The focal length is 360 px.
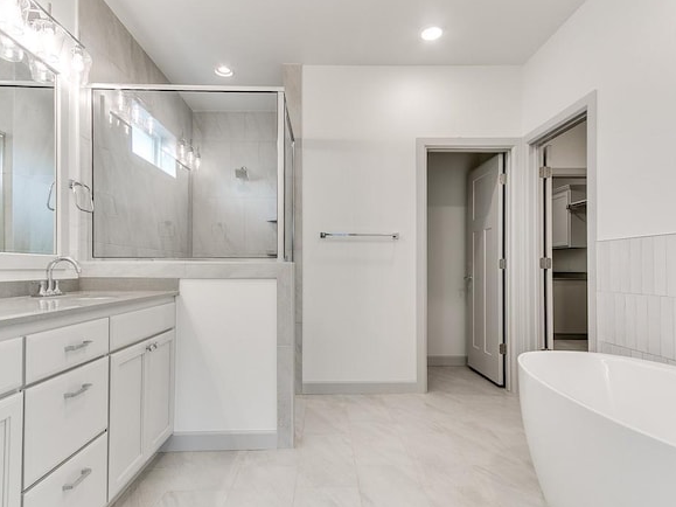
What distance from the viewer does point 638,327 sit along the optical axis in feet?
5.91

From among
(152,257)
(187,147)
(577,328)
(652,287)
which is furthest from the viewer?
(577,328)

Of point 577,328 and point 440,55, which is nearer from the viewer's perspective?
point 440,55

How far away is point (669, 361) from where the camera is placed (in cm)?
162

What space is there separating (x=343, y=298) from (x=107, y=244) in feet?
5.48

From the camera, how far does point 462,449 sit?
2.04 meters

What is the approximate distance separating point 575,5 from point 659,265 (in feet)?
5.63

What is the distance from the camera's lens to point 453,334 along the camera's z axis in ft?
12.5

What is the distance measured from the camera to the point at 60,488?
1.17 m

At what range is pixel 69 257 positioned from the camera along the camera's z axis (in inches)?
77.4

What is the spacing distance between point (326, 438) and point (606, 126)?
7.99ft

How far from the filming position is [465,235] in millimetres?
3801

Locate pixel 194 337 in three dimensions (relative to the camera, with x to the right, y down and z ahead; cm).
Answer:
(-79, 46, 203)

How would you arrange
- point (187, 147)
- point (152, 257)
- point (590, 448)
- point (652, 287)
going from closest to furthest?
1. point (590, 448)
2. point (652, 287)
3. point (152, 257)
4. point (187, 147)

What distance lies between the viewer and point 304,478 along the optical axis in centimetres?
177

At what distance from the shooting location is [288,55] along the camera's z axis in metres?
2.88

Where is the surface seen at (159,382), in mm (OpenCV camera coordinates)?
(-878, 635, 1836)

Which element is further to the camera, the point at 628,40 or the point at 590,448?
the point at 628,40

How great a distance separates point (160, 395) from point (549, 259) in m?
2.83

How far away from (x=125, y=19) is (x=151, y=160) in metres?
0.93

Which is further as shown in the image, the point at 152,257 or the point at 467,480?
the point at 152,257

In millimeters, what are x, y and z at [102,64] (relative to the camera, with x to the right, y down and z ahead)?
(-1472, -1182, 2322)

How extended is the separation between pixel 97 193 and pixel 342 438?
2.09 meters
